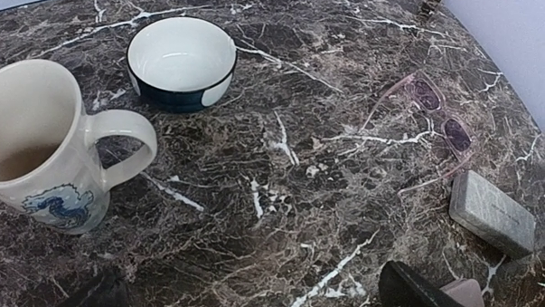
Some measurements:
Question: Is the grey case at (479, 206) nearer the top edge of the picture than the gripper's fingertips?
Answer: yes

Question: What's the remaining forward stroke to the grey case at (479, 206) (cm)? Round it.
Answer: 17 cm

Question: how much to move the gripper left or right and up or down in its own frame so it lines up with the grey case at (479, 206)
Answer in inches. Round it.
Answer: 11 in right, then 5 in down

